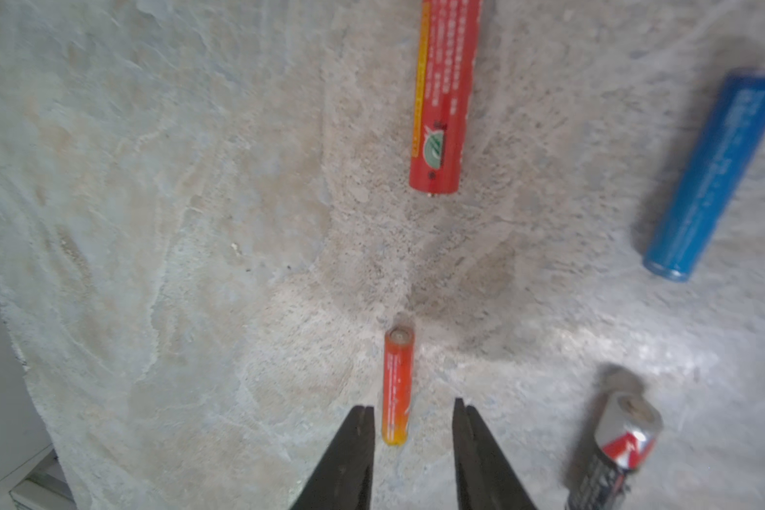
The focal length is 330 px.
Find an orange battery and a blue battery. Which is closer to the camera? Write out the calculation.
Orange battery: pixel (400, 337), depth ≈ 11.1 cm
Blue battery: pixel (754, 88), depth ≈ 6.3 cm
Comparison: 6.3 < 11.1
Closer: blue battery
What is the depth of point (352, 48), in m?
0.088
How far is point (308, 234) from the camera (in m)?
0.111
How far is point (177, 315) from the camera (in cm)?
14.4
